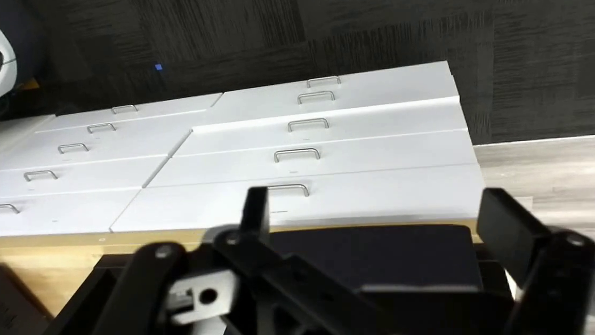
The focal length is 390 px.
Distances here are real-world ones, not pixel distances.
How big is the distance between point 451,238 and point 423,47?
962 mm

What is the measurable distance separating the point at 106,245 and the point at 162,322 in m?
0.840

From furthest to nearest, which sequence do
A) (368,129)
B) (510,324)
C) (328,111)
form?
(328,111) → (368,129) → (510,324)

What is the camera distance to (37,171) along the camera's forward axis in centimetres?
124.8

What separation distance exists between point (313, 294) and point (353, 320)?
0.50 inches

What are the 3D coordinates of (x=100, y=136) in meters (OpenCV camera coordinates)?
(-0.689, -0.108, 1.378)

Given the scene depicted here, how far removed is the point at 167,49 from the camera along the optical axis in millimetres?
1543

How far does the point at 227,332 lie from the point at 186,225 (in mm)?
349

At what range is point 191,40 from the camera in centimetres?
150.1

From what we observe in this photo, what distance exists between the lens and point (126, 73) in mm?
1652

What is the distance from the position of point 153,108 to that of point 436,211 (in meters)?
1.189

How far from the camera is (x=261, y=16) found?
1.389m

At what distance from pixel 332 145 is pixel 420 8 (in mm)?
648

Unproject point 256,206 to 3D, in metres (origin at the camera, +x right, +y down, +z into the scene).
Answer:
(-0.014, 0.014, 0.139)

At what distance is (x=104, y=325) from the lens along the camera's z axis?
0.273ft

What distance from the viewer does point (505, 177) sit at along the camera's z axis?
5.126 ft

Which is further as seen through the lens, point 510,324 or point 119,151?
point 119,151

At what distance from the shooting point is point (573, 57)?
1263mm

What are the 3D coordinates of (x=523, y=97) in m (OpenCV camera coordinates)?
(0.799, -0.246, 1.373)

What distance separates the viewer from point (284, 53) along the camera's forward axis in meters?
1.454

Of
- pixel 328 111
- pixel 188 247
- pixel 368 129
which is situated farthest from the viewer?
pixel 328 111

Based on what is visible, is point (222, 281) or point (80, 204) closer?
point (222, 281)

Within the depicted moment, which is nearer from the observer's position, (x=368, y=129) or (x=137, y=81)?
(x=368, y=129)
